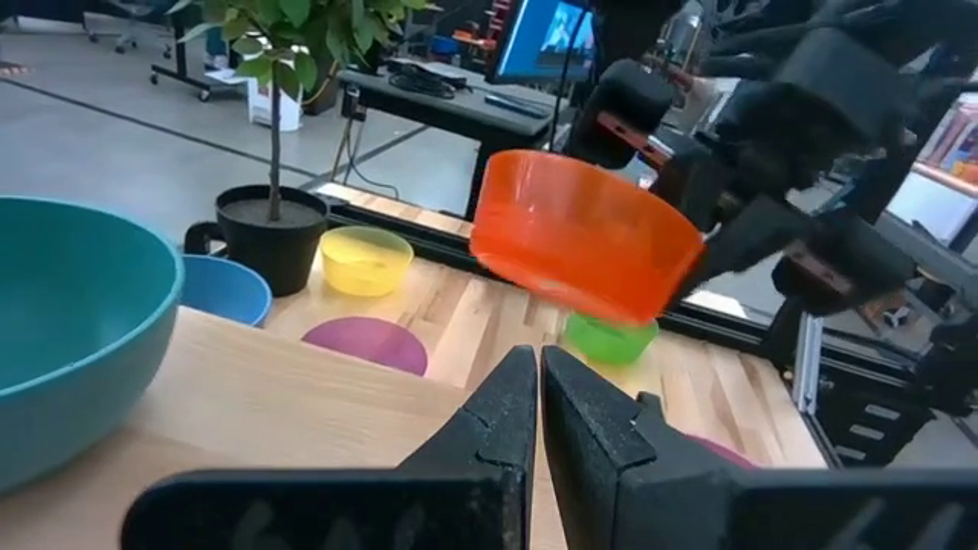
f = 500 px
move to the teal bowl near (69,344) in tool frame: left by 22.1 centimeters, down by 5.8 centimeters and forward by 11.9 centimeters
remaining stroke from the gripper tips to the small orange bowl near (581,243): 10.5 centimeters
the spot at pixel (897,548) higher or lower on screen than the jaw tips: lower
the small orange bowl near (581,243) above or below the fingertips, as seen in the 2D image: above
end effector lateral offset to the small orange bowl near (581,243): right by 2.7 centimeters
